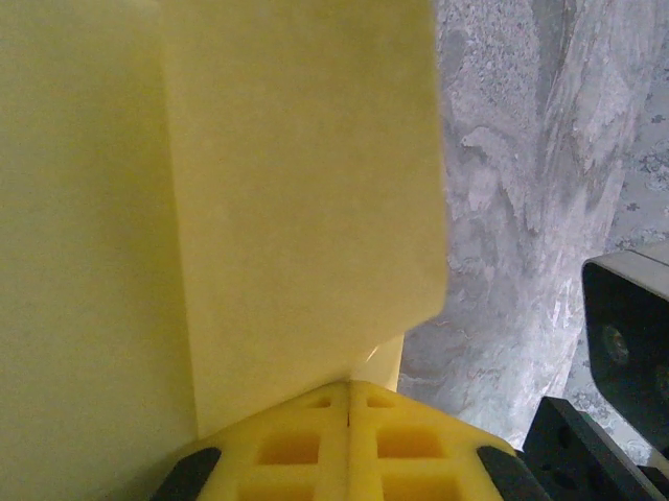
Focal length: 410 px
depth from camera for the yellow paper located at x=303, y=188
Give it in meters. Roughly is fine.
0.07 meters

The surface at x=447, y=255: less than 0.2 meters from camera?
yes

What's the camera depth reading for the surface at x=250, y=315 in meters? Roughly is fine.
0.07 meters

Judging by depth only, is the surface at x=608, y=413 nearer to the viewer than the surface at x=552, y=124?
no

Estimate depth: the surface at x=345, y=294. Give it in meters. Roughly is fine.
0.08 meters

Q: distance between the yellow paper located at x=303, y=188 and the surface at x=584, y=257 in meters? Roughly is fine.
0.39 meters

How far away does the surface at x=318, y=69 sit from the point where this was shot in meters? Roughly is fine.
0.07 meters

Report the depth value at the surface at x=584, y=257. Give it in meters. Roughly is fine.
0.38 meters

